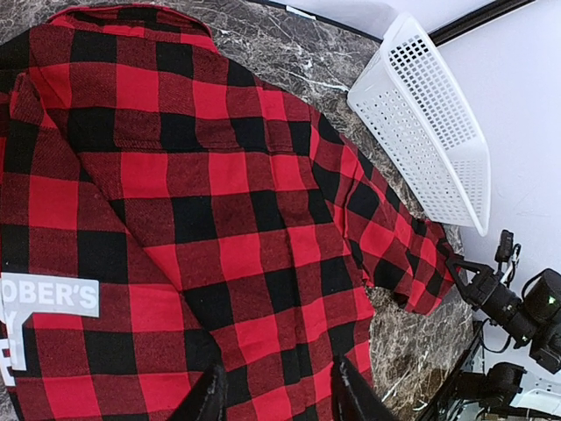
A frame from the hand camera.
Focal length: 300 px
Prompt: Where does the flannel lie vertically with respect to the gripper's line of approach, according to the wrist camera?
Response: up by 1.6 centimeters

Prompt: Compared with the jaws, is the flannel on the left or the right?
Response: left

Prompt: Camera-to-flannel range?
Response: roughly 23.8 centimeters

